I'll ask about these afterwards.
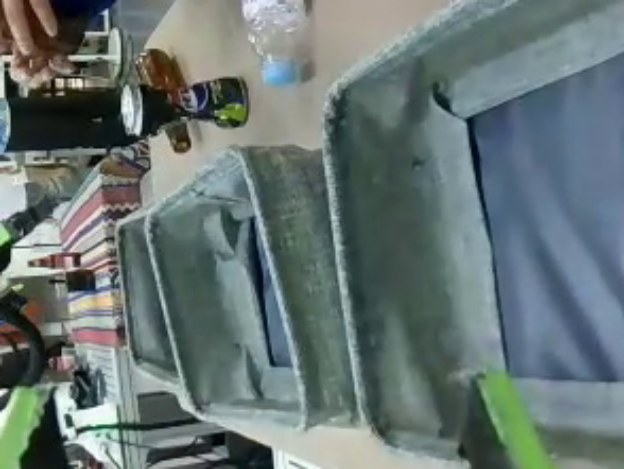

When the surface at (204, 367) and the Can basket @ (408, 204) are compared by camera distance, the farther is the surface at (204, 367).
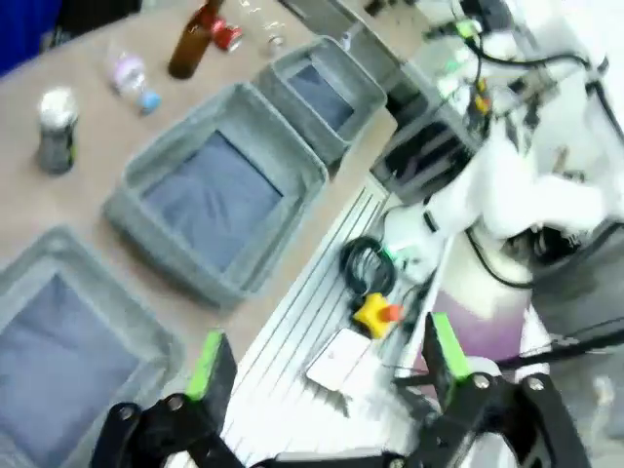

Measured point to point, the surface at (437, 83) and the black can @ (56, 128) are 1772mm apart.
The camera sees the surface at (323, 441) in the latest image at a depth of 624mm.
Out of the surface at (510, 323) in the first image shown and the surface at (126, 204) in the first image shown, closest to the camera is the surface at (510, 323) in the first image shown.
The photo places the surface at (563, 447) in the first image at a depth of 387mm.
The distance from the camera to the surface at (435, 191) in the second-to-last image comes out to 483mm.
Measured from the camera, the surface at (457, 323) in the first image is 477mm away.
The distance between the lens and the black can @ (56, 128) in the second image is 306mm.
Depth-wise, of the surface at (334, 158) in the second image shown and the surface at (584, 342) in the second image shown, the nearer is the surface at (584, 342) in the second image shown.
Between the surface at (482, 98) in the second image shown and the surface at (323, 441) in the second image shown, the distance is 2052mm.
